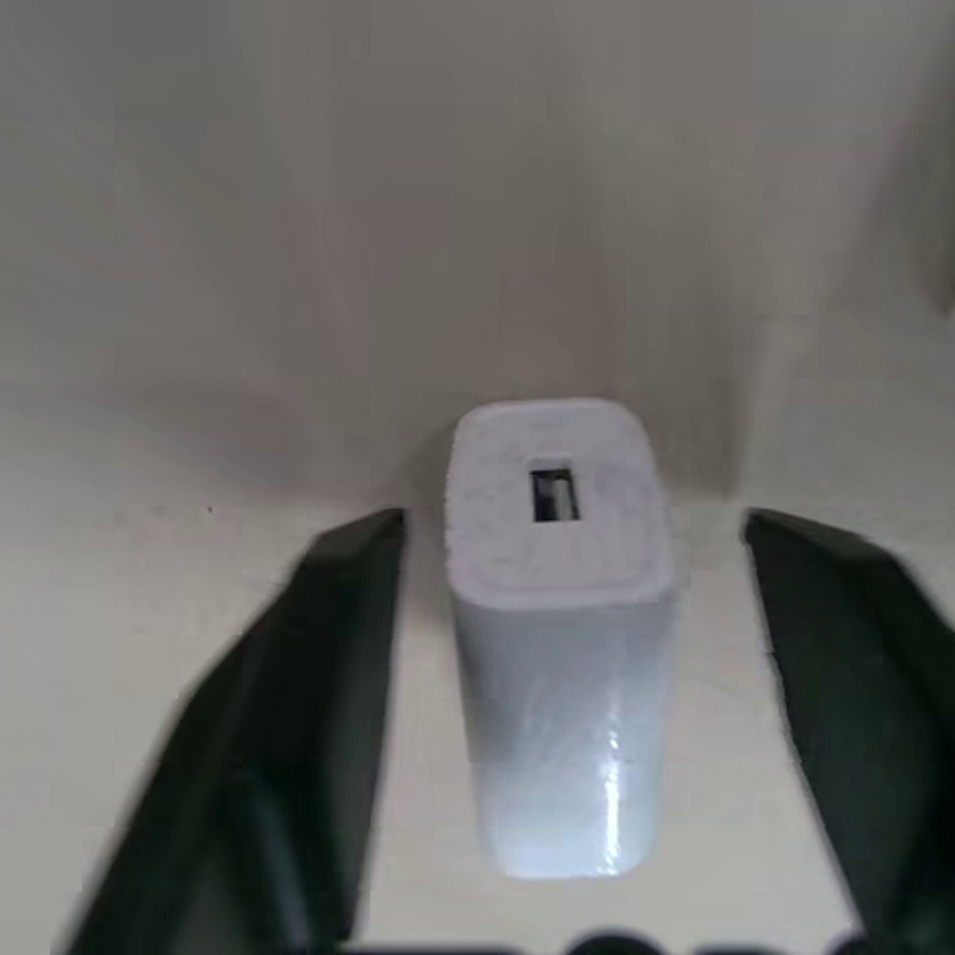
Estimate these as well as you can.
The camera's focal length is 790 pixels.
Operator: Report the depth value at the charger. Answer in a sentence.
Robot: The z-distance from the camera to the charger is 3.2 in.
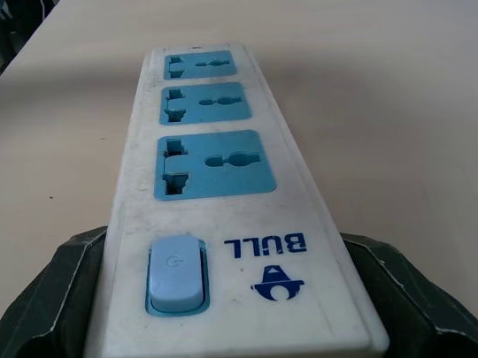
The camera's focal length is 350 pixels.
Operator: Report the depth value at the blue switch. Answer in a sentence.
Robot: The z-distance from the camera to the blue switch is 2.7 in.
